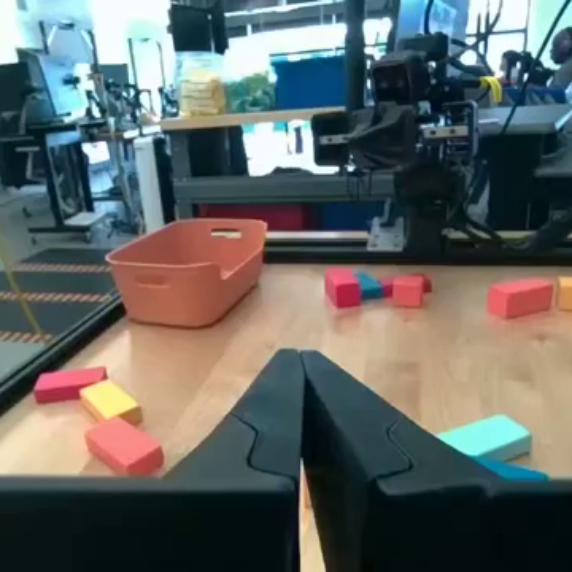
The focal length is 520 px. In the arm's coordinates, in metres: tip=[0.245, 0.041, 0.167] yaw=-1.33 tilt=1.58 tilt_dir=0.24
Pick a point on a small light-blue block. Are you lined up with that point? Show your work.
Small light-blue block: pixel (494, 439)
Where the gripper would land if it went straight down: below the image
Offset right in the image ≈ 0.138 m
Offset up in the image ≈ 0.194 m
Image right, in the arm's axes = (cos(yaw), sin(yaw)) = (cos(-1.33), sin(-1.33)) = (0.238, -0.971)
Image up, in the arm's axes = (-sin(yaw), cos(yaw)) = (0.971, 0.238)
Move = offset right × image right + offset up × image up = 0.138 × (0.238, -0.971) + 0.194 × (0.971, 0.238) = (0.221, -0.088) m
Goal = tip + move = (0.245, 0.041) + (0.221, -0.088) = (0.466, -0.047) m
Length of the move = √(0.221² + (-0.088)²) = 0.238 m
Lined up (within 0.02 m)? 0.238 ≥ 0.02, so no
